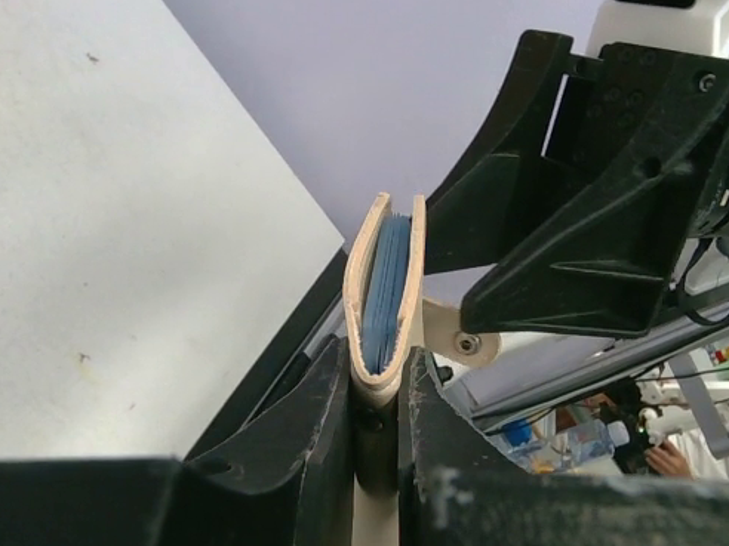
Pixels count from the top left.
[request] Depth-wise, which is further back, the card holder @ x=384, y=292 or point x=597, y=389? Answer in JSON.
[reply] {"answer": "point x=597, y=389"}
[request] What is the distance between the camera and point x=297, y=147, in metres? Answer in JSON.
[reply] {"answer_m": 0.804}
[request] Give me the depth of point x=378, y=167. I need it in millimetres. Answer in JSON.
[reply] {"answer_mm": 789}
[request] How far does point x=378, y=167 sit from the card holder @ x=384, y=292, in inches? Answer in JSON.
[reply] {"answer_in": 26.4}
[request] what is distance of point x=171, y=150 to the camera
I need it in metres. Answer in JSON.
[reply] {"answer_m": 0.606}
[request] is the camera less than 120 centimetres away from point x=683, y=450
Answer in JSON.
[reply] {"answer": false}
